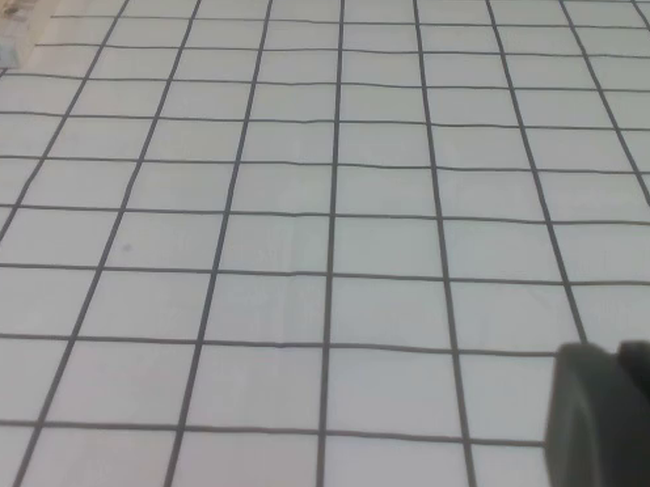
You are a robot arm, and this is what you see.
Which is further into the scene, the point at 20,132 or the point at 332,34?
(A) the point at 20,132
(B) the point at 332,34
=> B
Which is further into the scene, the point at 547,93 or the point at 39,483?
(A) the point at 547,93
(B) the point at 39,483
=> A
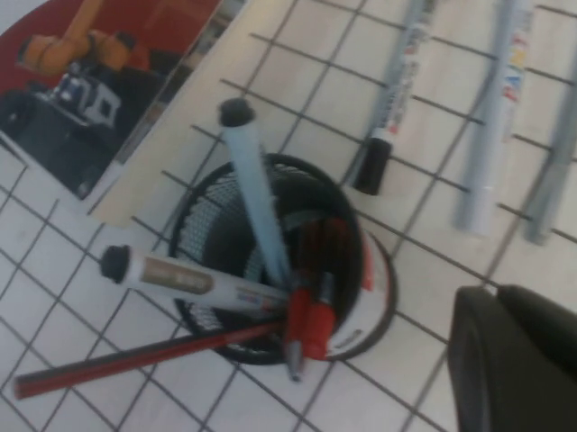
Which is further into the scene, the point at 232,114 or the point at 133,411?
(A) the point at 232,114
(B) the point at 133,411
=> B
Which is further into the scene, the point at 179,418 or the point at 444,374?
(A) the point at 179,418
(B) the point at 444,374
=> A
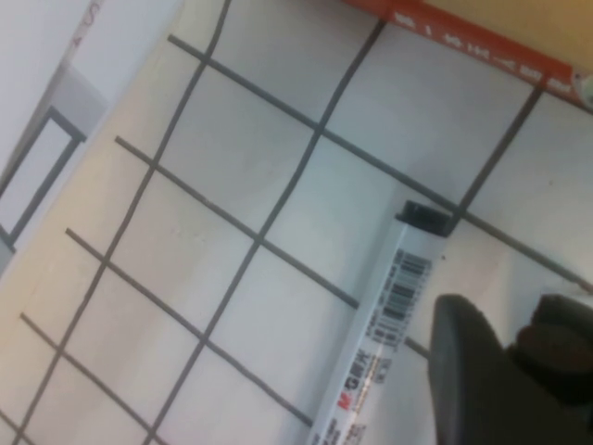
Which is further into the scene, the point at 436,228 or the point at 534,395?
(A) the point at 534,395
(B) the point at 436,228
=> B
